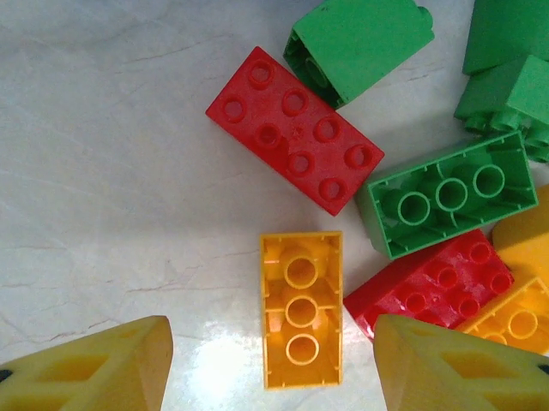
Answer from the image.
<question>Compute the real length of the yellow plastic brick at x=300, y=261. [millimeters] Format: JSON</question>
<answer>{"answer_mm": 62}</answer>
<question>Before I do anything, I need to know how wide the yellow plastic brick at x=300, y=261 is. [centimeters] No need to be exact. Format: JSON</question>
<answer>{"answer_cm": 3}</answer>
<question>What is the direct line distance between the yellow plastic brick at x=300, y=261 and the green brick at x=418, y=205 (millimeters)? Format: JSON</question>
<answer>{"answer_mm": 52}</answer>
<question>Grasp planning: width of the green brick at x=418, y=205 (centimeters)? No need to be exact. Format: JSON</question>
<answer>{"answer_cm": 3}</answer>
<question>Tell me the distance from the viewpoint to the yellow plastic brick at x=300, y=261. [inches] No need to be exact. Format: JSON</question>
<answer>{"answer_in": 5}</answer>
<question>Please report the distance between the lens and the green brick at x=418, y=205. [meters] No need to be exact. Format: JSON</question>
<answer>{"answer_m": 0.13}</answer>
